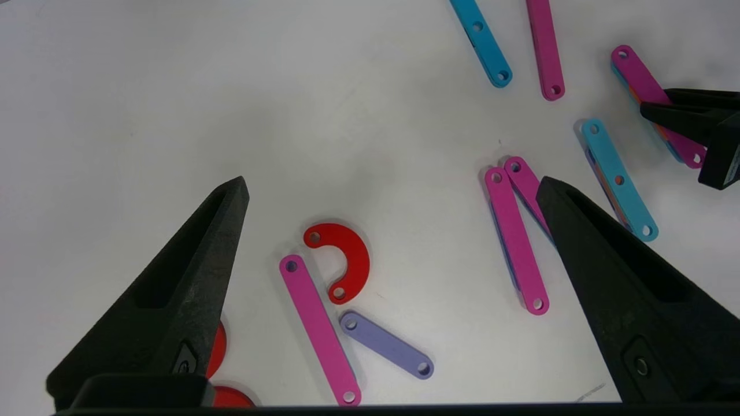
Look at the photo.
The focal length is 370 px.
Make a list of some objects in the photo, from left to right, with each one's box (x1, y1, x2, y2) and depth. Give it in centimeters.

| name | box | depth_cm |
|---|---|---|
| red plastic piece | [206, 321, 227, 378] | 29.9 |
| red plastic piece | [213, 386, 255, 408] | 29.2 |
| red curved plastic piece | [304, 223, 370, 304] | 31.1 |
| purple plastic strip | [340, 311, 434, 380] | 30.6 |
| blue plastic strip | [450, 0, 513, 88] | 33.3 |
| blue plastic strip | [581, 118, 658, 242] | 32.8 |

